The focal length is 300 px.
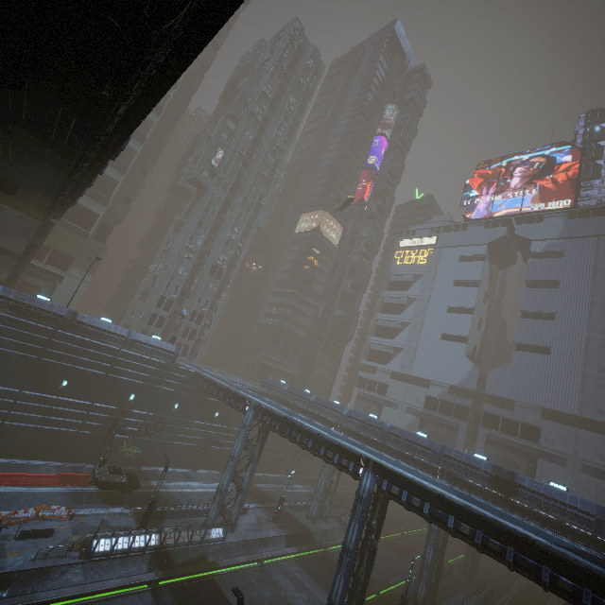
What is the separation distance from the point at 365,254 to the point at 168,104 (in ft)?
173

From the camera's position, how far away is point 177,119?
54969 mm

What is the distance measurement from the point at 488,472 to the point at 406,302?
4612 centimetres

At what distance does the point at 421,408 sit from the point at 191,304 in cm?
4707

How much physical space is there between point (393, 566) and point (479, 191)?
72.2 m

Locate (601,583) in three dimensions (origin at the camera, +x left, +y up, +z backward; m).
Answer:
(-12.09, -11.36, -12.22)

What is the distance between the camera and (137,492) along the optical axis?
29.7 metres

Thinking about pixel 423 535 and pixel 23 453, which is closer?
pixel 23 453

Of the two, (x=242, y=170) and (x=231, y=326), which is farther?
(x=231, y=326)

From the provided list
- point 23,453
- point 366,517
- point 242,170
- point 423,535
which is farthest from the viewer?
point 242,170

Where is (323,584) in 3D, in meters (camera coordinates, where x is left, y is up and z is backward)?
(-1.95, -25.87, -27.73)

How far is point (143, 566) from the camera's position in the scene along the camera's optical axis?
2158 cm

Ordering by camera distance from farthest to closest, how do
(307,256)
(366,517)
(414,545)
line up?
(307,256) → (414,545) → (366,517)

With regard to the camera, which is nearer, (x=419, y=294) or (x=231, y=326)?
(x=419, y=294)

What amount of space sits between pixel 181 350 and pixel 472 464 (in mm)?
44395

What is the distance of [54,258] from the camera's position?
144 feet

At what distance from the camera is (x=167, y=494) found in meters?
31.2

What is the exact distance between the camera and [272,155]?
207 feet

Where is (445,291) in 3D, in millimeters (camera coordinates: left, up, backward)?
(-30655, 2327, -64750)

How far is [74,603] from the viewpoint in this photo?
1744cm

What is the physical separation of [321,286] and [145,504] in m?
57.7

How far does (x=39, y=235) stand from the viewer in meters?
28.2

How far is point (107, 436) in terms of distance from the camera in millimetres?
32031
